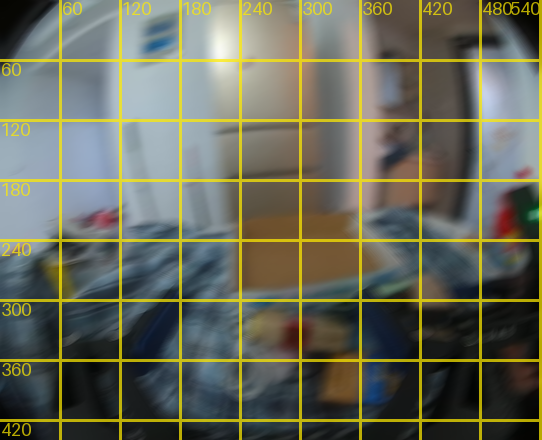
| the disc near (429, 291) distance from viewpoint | 15.0 cm |
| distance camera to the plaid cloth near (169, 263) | 30.6 cm |
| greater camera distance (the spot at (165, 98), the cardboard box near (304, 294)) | the spot at (165, 98) |
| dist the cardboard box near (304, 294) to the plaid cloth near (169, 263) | 21.7 cm |
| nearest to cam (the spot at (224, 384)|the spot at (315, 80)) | the spot at (224, 384) |
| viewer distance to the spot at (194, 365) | 17.2 cm |
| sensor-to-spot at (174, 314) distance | 9.1 cm |
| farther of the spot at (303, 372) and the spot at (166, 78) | the spot at (166, 78) |
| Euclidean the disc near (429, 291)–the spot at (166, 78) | 176.9 cm |
